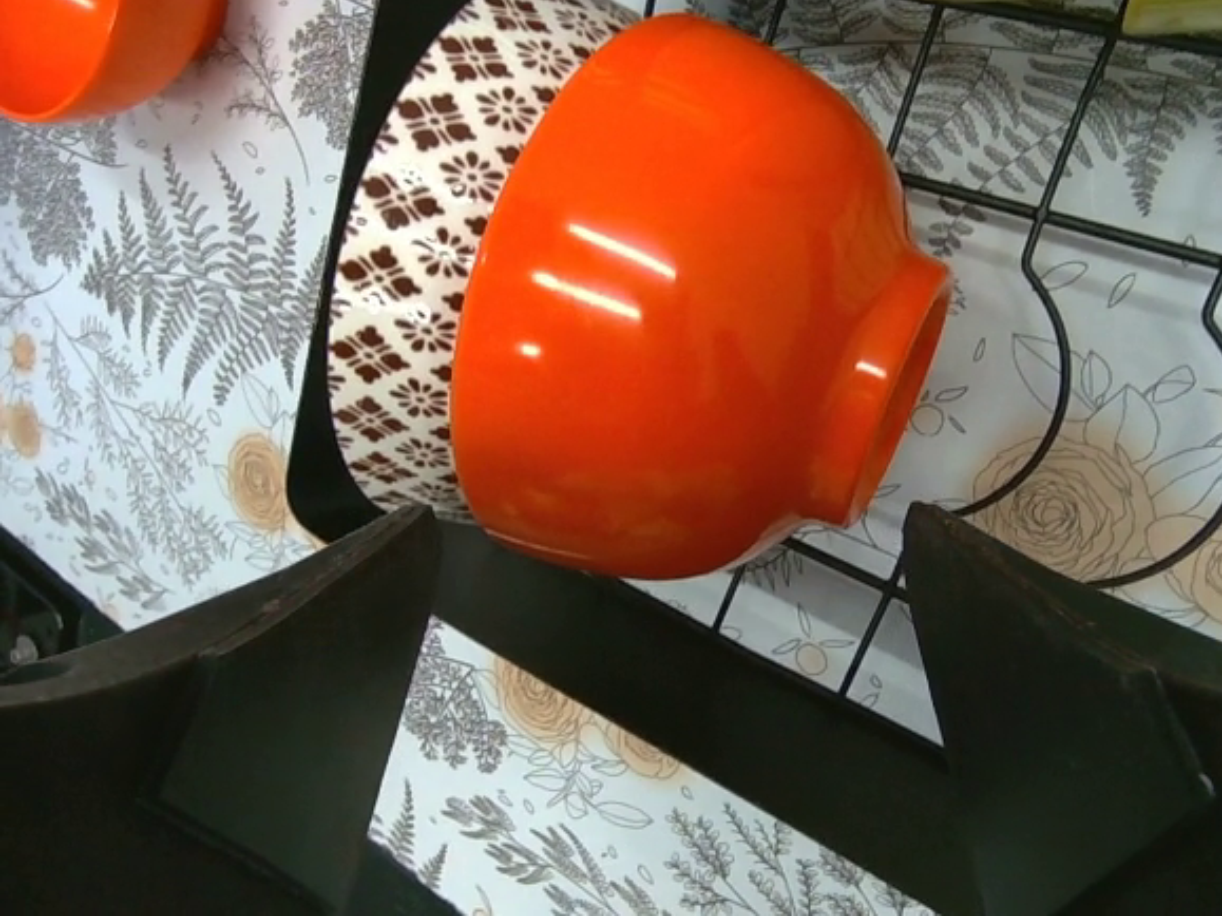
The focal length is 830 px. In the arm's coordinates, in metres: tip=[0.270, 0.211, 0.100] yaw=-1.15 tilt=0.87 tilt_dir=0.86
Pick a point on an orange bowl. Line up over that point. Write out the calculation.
Orange bowl: pixel (705, 309)
Going straight down, the gripper lands at: (668, 525)
Offset right in the picture ≈ 0.017 m
Offset up in the picture ≈ 0.038 m
Picture right, in the arm's axes = (cos(yaw), sin(yaw)) = (cos(-1.15), sin(-1.15)) = (0.408, -0.913)
Picture up, in the arm's axes = (-sin(yaw), cos(yaw)) = (0.913, 0.408)
Move = offset right × picture right + offset up × picture up = 0.017 × (0.408, -0.913) + 0.038 × (0.913, 0.408) = (0.042, 0.000) m
Target = tip + move = (0.270, 0.211) + (0.042, 0.000) = (0.312, 0.211) m
Distance to move = √(0.042² + 0.000²) = 0.042 m
Lined up to begin with (within 0.02 m)? 0.042 ≥ 0.02, so no
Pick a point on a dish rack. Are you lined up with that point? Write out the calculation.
Dish rack: pixel (714, 703)
Going straight down, the gripper lands at: (668, 525)
Offset right in the picture ≈ -0.005 m, after correcting for the viewing angle (in raw pixels, the point is right of the landing spot)
Offset up in the picture ≈ -0.048 m
Picture right, in the arm's axes = (cos(yaw), sin(yaw)) = (cos(-1.15), sin(-1.15)) = (0.408, -0.913)
Picture up, in the arm's axes = (-sin(yaw), cos(yaw)) = (0.913, 0.408)
Move = offset right × picture right + offset up × picture up = -0.005 × (0.408, -0.913) + (-0.048) × (0.913, 0.408) = (-0.046, -0.015) m
Target = tip + move = (0.270, 0.211) + (-0.046, -0.015) = (0.224, 0.196) m
Distance to move = √((-0.046)² + (-0.015)²) = 0.048 m
Lined up (within 0.02 m)? 0.048 ≥ 0.02, so no
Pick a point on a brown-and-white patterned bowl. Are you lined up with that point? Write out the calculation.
Brown-and-white patterned bowl: pixel (471, 104)
Going straight down, the gripper lands at: (668, 525)
Offset right in the picture ≈ -0.018 m
Offset up in the picture ≈ 0.069 m
Picture right, in the arm's axes = (cos(yaw), sin(yaw)) = (cos(-1.15), sin(-1.15)) = (0.408, -0.913)
Picture up, in the arm's axes = (-sin(yaw), cos(yaw)) = (0.913, 0.408)
Move = offset right × picture right + offset up × picture up = -0.018 × (0.408, -0.913) + 0.069 × (0.913, 0.408) = (0.056, 0.045) m
Target = tip + move = (0.270, 0.211) + (0.056, 0.045) = (0.326, 0.256) m
Distance to move = √(0.056² + 0.045²) = 0.072 m
Lined up (within 0.02 m)? 0.072 ≥ 0.02, so no
